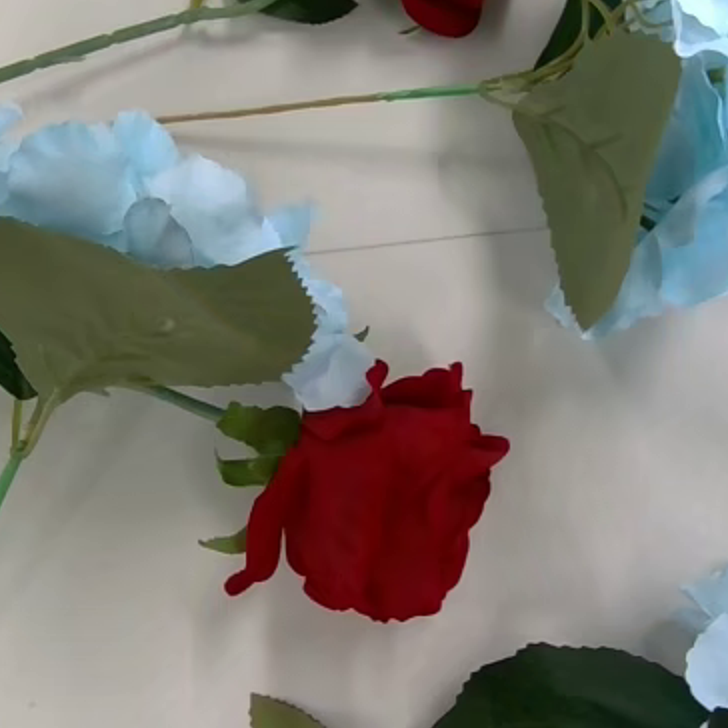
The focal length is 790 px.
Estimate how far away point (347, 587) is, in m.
0.208
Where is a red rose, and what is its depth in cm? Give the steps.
Pixel: (393, 501)
Edges: (331, 609), (418, 376)
Apparent size = sqrt((418 - 331)^2 + (609 - 376)^2) = 249 px
True size ≈ 7.1 cm
Distance = focal length * true size / apparent size = 790 * 7.1 / 249 = 22.5 cm
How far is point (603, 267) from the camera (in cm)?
22.7
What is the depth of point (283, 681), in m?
0.260
